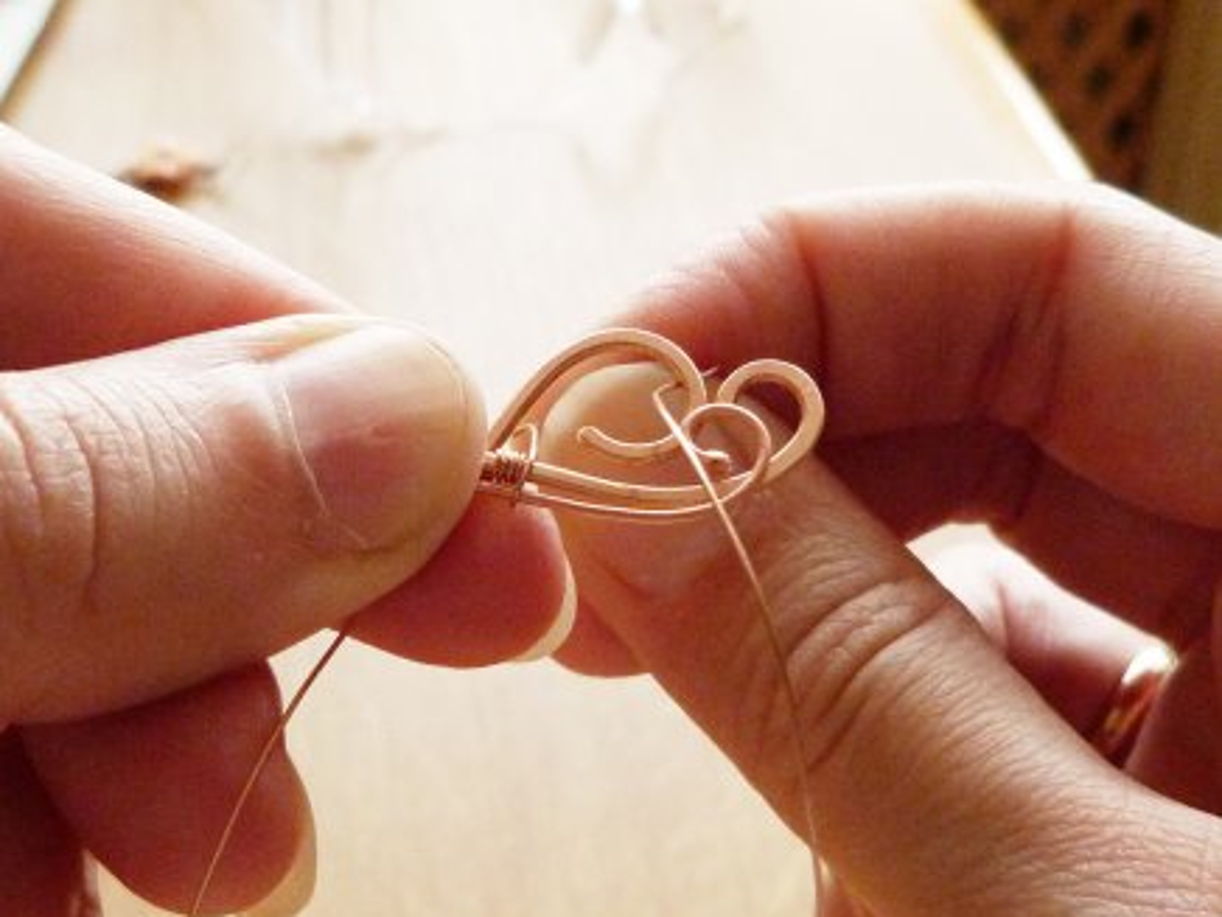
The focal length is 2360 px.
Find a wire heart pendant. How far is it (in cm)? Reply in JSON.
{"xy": [690, 419], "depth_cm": 14.0}
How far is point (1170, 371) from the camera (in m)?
0.154
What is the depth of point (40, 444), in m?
0.126
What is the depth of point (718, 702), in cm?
14.2
